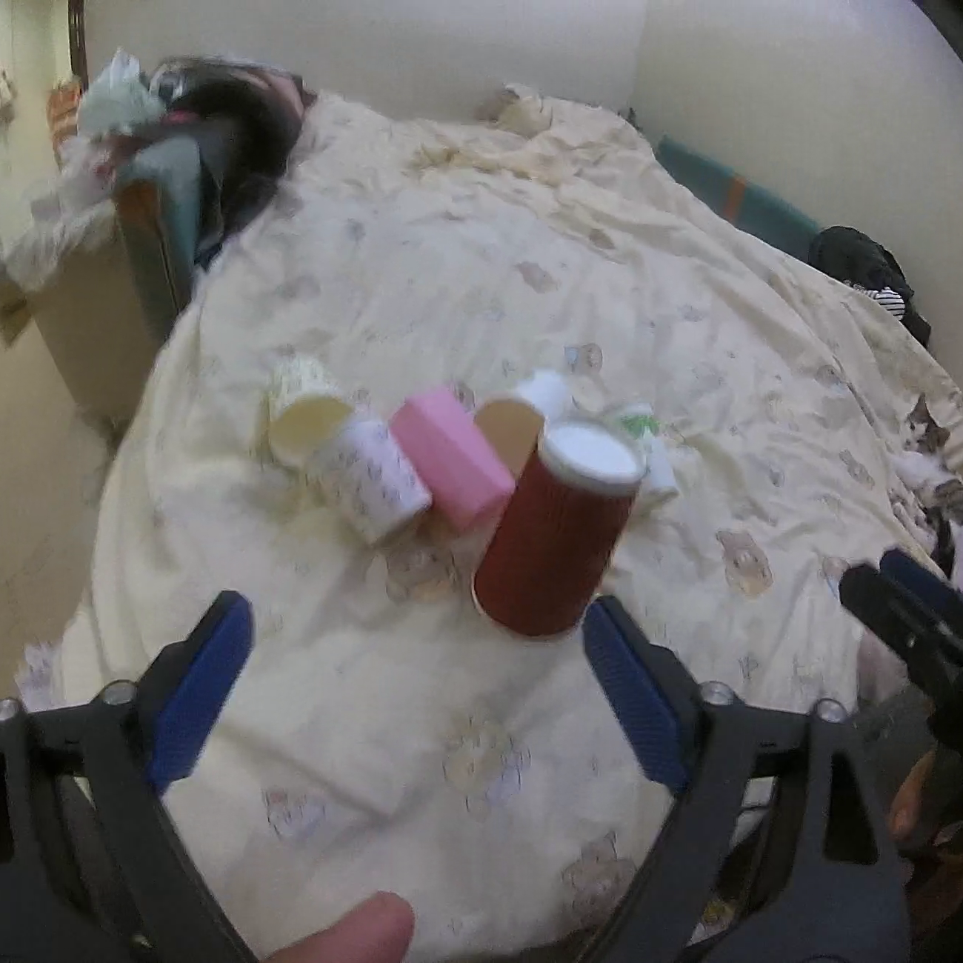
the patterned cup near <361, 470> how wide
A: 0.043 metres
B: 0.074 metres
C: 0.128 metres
B
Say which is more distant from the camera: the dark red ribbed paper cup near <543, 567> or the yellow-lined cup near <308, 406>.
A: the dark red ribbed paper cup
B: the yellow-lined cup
B
